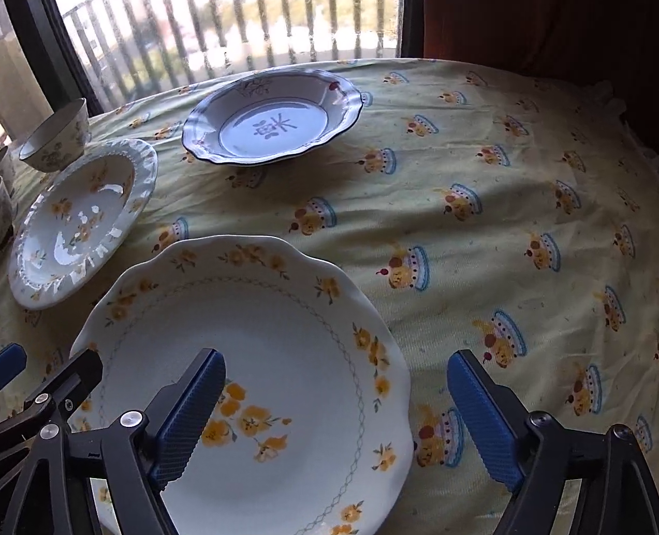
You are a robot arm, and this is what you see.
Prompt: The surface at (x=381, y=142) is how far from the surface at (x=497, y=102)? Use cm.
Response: Estimated: 18.5 centimetres.

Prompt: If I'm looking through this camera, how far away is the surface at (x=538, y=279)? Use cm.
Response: The camera is 19.8 centimetres from the surface at (x=538, y=279).

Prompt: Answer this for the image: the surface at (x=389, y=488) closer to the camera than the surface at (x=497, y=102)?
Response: Yes

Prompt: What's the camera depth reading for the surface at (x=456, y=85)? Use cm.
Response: Its depth is about 34.1 centimetres.

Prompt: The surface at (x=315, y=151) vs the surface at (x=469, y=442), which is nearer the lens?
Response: It looks like the surface at (x=469, y=442) is nearer.

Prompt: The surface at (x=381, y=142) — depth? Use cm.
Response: Approximately 28.2 centimetres.

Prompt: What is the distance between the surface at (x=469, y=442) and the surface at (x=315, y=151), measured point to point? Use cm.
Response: About 26.0 centimetres apart.

